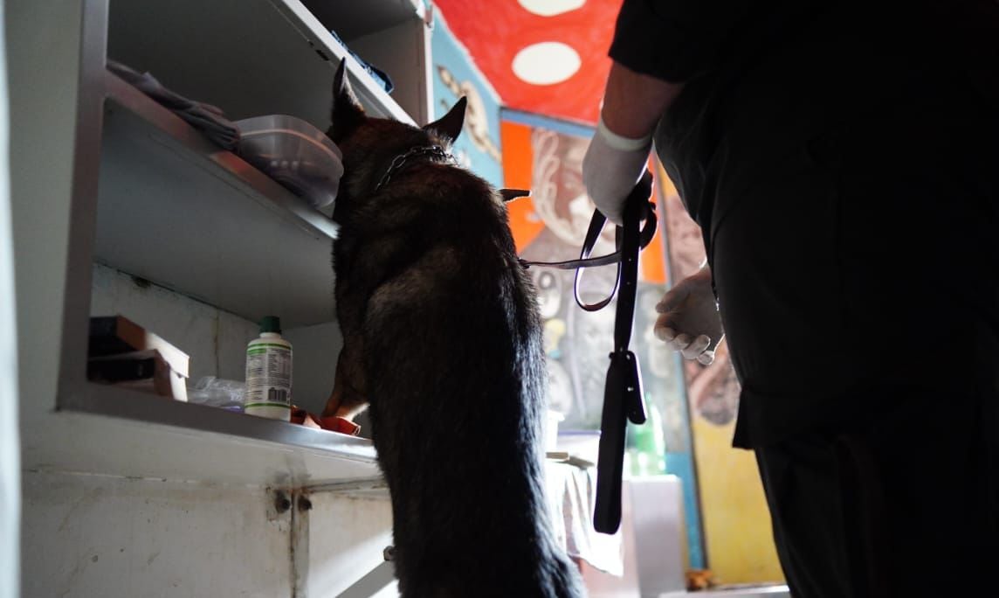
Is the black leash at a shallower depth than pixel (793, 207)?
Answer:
nope
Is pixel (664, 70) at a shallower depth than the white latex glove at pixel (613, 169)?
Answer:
yep
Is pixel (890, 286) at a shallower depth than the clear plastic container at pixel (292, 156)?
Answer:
yep
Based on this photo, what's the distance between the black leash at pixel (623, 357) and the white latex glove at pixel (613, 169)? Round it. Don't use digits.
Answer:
twenty-eight centimetres
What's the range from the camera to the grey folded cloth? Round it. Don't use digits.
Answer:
one hundred thirty-eight centimetres
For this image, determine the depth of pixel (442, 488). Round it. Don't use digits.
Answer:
one hundred thirty-three centimetres
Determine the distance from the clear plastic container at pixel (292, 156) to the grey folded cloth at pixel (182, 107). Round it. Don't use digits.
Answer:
twenty-three centimetres
